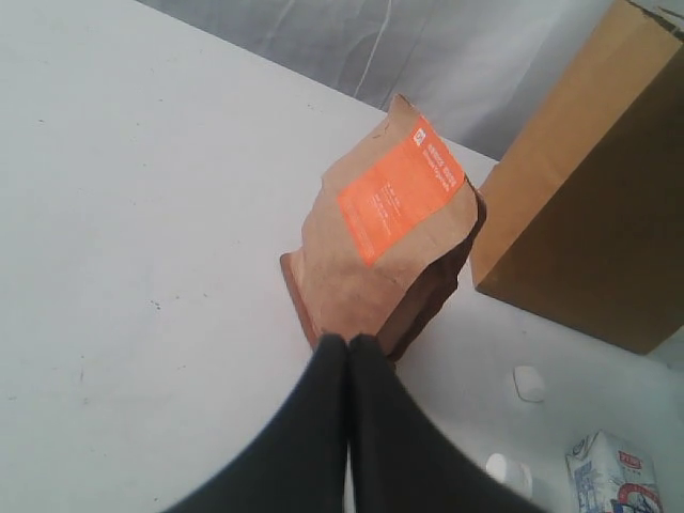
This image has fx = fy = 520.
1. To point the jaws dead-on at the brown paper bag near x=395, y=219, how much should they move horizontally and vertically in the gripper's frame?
right by 3.3 centimetres, down by 3.8 centimetres
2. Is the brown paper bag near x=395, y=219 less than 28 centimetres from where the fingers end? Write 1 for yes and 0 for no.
1
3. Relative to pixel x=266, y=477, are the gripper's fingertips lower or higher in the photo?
higher
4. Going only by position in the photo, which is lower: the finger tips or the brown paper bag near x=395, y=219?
the finger tips
